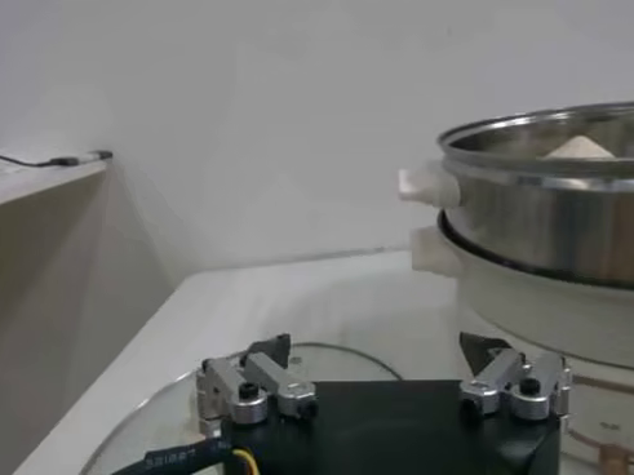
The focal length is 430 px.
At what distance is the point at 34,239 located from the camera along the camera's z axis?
0.77m

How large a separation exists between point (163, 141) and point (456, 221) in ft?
1.74

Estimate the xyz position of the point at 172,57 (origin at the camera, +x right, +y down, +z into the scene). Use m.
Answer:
(-0.214, -0.269, 0.655)

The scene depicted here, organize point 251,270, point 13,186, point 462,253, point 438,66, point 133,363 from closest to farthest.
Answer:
point 462,253 → point 133,363 → point 13,186 → point 438,66 → point 251,270

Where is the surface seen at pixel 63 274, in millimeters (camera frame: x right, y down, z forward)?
(-447, 65, 789)

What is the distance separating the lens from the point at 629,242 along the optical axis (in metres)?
0.21

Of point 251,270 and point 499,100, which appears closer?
point 499,100

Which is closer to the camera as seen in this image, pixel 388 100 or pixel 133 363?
pixel 133 363

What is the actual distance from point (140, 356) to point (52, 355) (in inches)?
17.41

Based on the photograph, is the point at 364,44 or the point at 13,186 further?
the point at 364,44

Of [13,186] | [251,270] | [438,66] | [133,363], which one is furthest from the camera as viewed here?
[251,270]

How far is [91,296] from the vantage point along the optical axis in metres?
0.80

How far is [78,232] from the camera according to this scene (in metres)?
0.76

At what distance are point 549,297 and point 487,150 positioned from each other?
0.664 feet

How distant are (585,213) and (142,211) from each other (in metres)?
0.68

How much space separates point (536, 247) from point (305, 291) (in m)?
0.41

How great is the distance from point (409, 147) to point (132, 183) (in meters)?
0.46

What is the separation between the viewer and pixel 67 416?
445 millimetres

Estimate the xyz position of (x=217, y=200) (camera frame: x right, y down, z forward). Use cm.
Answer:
(-16.3, -6.1, 72.0)

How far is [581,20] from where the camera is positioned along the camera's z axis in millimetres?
573

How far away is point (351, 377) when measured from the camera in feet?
1.36

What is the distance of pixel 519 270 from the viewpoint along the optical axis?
260 millimetres

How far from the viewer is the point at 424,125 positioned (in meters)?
0.65
